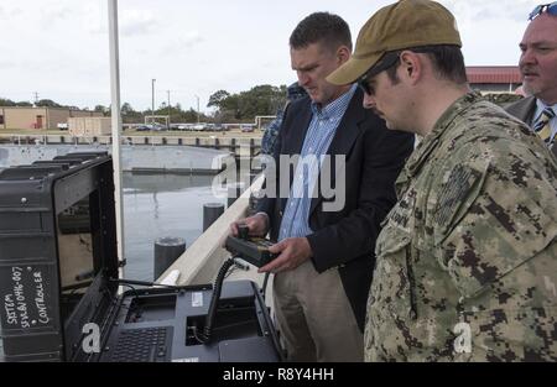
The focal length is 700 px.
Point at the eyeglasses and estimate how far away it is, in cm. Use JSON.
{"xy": [378, 69], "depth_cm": 161.9}
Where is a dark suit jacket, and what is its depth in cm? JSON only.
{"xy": [362, 192], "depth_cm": 223.2}
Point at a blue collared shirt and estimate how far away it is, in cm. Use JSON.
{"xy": [312, 165], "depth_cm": 230.0}
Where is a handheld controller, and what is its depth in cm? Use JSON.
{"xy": [250, 247], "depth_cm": 210.4}
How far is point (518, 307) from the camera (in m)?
1.358
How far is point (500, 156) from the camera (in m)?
1.392
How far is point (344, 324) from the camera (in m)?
2.245
